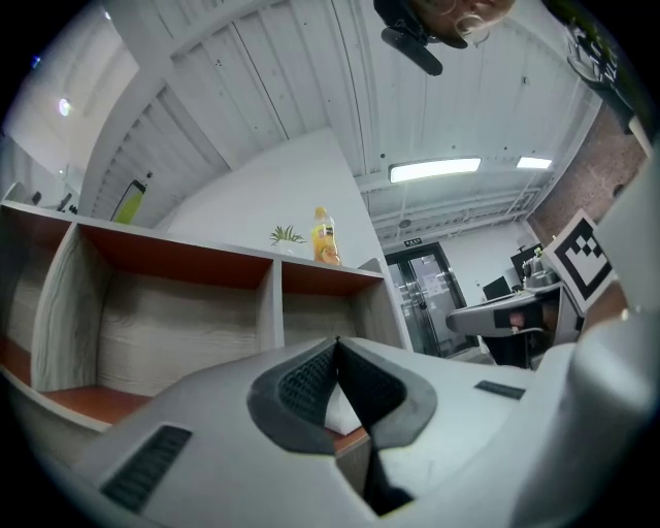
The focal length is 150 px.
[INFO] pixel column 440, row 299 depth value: 2.721 m
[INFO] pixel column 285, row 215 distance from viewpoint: 0.755 m
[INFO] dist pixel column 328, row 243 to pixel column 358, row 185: 1.683 m
